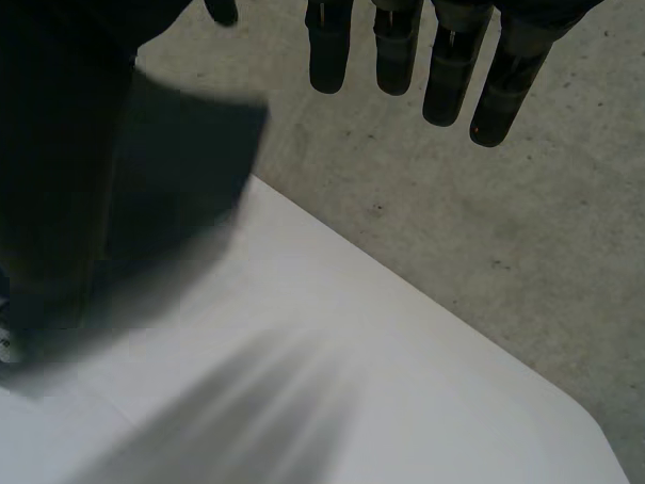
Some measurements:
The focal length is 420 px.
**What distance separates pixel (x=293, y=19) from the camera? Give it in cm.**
70.9cm

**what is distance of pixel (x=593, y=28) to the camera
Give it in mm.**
574mm

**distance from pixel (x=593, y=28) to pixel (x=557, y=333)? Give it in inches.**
17.2in

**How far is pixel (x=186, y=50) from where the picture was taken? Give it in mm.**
786mm

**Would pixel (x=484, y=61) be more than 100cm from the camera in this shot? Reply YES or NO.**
NO

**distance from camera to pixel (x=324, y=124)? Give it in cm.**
71.8cm

